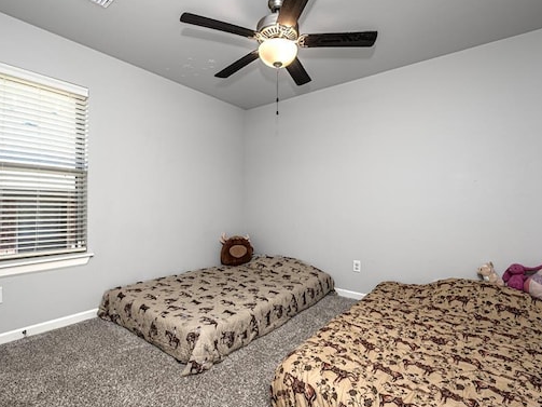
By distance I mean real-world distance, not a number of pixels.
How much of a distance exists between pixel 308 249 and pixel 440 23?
8.30 ft

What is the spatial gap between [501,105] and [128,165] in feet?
11.4

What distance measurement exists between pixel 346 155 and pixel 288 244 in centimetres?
135

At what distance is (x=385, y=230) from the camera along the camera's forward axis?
2983 mm

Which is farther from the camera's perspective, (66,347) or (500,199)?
(500,199)

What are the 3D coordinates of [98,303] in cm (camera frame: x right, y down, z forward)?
(-162, 94, 258)

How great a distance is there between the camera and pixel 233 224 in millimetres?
4031

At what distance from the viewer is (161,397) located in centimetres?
155

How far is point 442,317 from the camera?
2013mm

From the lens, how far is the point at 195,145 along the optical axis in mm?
3508

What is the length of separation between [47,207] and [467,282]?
11.7 feet

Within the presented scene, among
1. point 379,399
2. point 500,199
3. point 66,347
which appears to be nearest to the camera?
point 379,399

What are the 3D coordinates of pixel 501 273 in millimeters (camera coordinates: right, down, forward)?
(1948, 592, 2400)

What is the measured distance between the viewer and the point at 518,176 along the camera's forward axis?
2.33 meters

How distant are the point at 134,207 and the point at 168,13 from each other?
1802mm

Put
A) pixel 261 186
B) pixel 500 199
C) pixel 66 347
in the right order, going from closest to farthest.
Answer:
pixel 66 347 → pixel 500 199 → pixel 261 186

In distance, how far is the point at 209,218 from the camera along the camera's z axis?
3699mm

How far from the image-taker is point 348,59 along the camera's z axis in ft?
8.93

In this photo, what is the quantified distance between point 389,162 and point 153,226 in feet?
8.66

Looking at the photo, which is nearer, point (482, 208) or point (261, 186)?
point (482, 208)

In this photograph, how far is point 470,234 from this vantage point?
2.54m

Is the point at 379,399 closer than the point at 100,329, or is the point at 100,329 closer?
the point at 379,399

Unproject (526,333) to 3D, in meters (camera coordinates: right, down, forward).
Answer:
(1.60, 0.81, 1.78)
